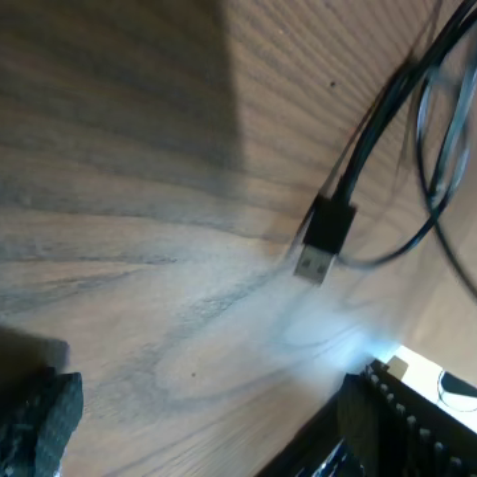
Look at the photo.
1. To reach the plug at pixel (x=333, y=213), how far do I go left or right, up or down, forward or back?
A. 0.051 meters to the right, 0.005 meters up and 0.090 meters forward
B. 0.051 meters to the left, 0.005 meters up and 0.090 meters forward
A.
